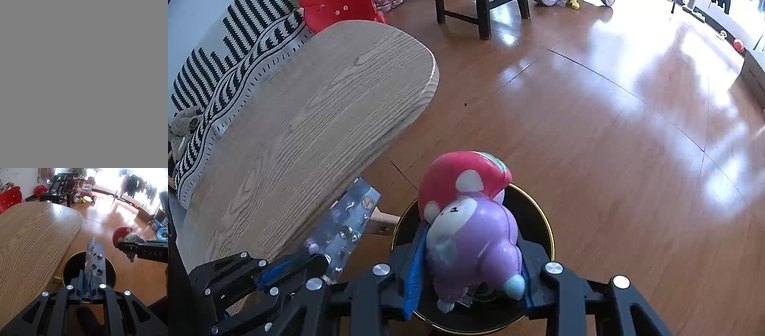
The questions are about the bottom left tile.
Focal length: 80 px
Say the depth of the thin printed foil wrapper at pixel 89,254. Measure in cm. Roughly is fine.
12 cm

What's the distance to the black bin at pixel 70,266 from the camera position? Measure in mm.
398 mm

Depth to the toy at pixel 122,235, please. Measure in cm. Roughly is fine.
16 cm

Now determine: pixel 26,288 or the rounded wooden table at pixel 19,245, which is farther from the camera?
the rounded wooden table at pixel 19,245

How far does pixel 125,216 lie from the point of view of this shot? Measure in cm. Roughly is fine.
143 cm

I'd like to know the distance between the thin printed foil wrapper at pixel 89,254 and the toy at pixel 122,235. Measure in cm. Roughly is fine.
10 cm

